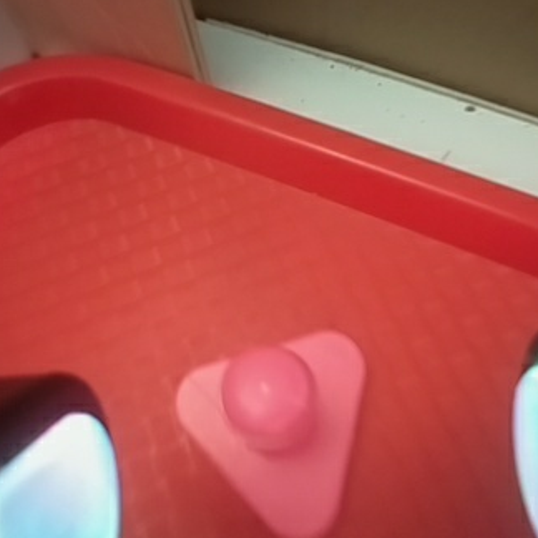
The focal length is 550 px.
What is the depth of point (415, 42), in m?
0.191
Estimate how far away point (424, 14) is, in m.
0.180
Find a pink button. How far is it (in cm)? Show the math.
Pixel: (269, 386)
Opposite edges: (223, 403), (314, 396)
Apparent size = sqrt((314 - 223)^2 + (403 - 396)^2) = 91 px
Physical size: about 1.7 cm
Distance = focal length * physical size / apparent size = 550 * 1.7 / 91 = 10.3 cm
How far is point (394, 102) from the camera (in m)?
0.201
